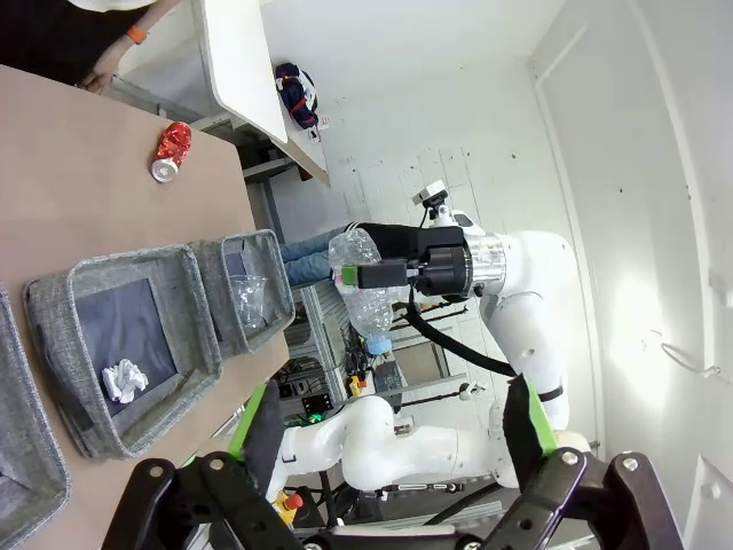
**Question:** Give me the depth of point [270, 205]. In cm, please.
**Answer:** Roughly 346.1 cm from the viewpoint.

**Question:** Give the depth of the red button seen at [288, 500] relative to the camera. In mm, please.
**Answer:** 977 mm, roughly.

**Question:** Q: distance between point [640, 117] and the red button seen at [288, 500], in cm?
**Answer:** Just about 251.9 cm.

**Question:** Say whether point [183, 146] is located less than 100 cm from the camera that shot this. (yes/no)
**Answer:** Yes.

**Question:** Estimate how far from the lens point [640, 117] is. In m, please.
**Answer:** It's 1.904 m away.

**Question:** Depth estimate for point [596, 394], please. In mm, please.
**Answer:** Roughly 3503 mm.

